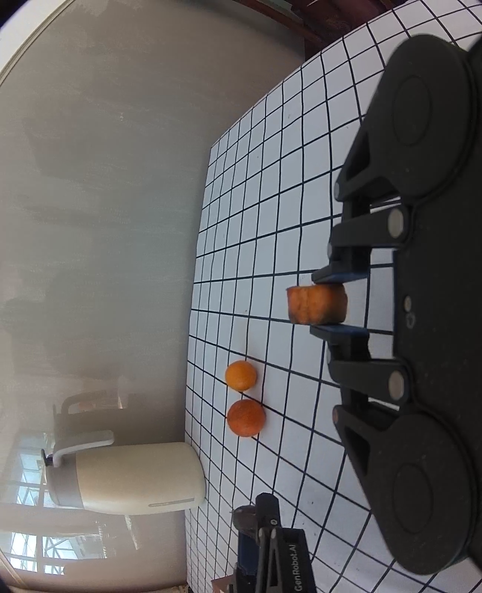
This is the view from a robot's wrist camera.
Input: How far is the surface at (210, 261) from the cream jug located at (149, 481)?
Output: Approx. 37.5 cm
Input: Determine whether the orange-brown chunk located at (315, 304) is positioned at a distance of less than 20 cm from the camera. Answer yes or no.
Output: Yes
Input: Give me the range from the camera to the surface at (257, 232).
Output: Approx. 33.2 cm
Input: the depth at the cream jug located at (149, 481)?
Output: Approx. 35.1 cm
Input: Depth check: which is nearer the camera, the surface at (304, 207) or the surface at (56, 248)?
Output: The surface at (304, 207)
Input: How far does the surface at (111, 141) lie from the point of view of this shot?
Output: Approx. 41.4 cm
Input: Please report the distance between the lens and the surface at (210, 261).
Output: Approx. 44.2 cm
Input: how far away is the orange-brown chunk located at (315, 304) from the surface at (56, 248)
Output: Approx. 45.6 cm
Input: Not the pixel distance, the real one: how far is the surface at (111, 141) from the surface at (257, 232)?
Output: Approx. 36.3 cm
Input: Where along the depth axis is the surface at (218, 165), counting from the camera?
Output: Approx. 46.2 cm
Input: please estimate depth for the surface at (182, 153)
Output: Approx. 49.2 cm
